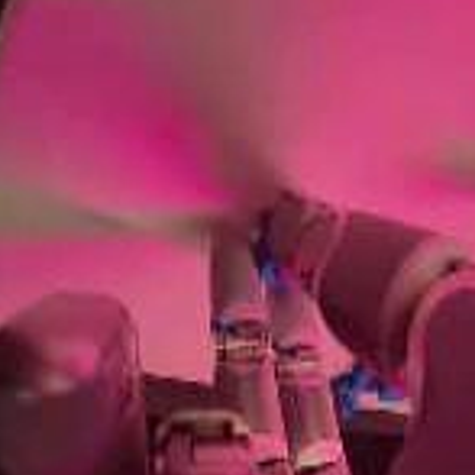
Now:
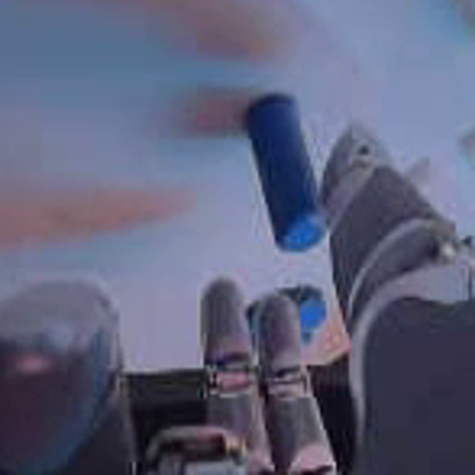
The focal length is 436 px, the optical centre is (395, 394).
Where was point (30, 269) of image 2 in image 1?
[199, 261]
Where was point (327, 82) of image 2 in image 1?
out of view
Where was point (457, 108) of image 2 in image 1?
out of view
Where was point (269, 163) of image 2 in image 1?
out of view
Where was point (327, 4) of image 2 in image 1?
out of view
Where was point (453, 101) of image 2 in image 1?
out of view
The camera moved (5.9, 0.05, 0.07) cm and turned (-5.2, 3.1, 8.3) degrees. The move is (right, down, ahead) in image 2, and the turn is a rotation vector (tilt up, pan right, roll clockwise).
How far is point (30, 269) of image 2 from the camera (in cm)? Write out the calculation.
Same point in image 1: (199, 261)
Lens distortion: too large to triangulate
Depth by eye ≈ 12.7 cm
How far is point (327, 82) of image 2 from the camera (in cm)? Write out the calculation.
Same point in image 1: out of view, so can't triangulate
Depth by eye ≈ 13.4 cm
